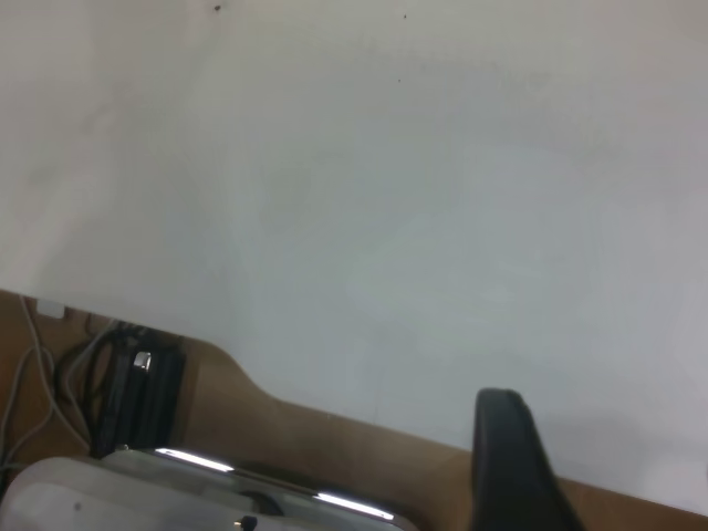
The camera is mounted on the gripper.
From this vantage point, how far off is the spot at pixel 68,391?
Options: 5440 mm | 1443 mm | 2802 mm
1443 mm
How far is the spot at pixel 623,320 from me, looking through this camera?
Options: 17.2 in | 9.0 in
17.2 in
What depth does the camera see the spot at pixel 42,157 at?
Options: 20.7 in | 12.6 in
20.7 in
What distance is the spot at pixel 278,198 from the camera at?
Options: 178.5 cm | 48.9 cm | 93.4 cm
48.9 cm
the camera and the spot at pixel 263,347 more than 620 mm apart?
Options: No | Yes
No
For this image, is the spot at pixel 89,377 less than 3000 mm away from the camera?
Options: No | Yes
Yes
